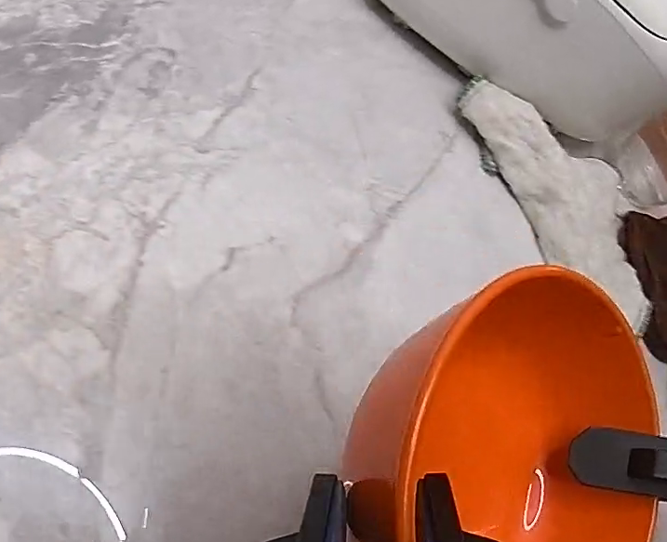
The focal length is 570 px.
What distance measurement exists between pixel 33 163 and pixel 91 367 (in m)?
0.117

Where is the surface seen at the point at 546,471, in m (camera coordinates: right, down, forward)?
(0.067, 0.062, 0.165)

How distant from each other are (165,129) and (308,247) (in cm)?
11.0

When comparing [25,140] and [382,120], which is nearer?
[25,140]

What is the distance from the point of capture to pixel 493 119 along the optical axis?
16.93 inches

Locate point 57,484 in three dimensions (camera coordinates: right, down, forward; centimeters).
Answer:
(-12.1, 8.7, 21.5)

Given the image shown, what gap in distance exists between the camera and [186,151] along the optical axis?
32.2cm

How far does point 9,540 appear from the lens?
19.4cm

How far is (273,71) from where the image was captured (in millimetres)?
385

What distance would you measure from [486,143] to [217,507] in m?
0.338

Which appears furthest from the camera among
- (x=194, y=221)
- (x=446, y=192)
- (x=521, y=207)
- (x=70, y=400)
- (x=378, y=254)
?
(x=521, y=207)

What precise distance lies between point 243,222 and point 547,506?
22.0cm

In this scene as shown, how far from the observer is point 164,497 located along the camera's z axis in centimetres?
23.4

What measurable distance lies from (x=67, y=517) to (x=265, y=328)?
0.450 ft

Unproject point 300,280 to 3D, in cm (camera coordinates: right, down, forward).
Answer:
(-1.8, 0.5, 31.9)

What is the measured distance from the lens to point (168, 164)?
0.313 meters

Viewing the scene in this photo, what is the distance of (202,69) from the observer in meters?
0.356

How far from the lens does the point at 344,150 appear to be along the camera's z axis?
381 millimetres

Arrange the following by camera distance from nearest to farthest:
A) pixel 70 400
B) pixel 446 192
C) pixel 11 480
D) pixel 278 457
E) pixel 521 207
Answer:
pixel 11 480 < pixel 70 400 < pixel 278 457 < pixel 446 192 < pixel 521 207

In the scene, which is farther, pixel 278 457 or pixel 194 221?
pixel 194 221

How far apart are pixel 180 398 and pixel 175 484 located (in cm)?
4.1

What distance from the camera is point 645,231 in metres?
0.484

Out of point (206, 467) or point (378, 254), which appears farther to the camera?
point (378, 254)
